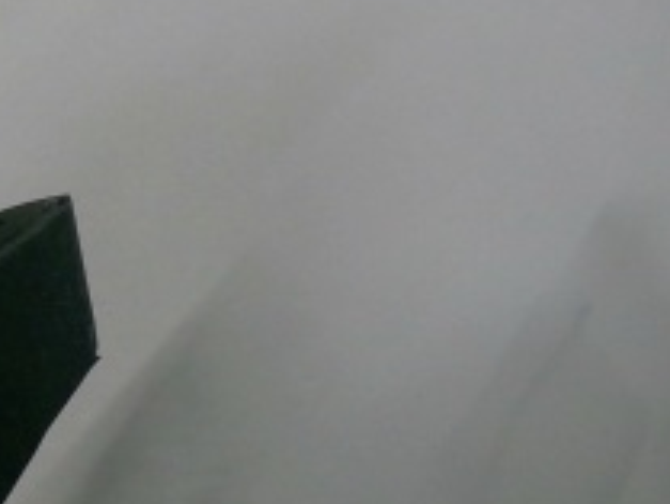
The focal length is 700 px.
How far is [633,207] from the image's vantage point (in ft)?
0.40

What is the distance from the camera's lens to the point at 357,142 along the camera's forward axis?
13.2cm

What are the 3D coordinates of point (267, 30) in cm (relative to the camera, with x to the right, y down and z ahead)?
(-1.4, -4.6, 14.5)

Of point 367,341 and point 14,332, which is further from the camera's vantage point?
point 367,341

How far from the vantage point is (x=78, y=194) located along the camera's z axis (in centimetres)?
13.1

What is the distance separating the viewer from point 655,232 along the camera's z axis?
12.1 cm

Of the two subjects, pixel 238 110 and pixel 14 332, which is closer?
pixel 14 332

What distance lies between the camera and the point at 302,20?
145 mm

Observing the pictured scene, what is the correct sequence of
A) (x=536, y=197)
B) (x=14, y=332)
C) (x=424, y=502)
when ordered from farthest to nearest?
(x=536, y=197) → (x=424, y=502) → (x=14, y=332)

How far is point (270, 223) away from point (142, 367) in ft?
0.11

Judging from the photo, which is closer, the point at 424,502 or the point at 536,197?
the point at 424,502

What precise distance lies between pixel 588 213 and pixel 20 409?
3.74 inches

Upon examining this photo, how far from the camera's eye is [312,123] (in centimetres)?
13.5

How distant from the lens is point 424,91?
13.6cm

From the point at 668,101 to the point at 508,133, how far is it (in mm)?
32

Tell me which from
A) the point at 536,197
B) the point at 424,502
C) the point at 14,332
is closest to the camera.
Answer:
the point at 14,332

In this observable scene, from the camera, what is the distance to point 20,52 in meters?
0.15

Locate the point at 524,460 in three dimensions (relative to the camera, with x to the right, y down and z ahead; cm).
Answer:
(2.9, 3.2, 10.6)

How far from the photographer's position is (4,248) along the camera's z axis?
76 millimetres

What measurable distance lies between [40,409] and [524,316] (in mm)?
75

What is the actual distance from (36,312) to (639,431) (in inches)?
3.48

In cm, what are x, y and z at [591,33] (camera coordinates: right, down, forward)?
(5.3, -4.5, 14.0)
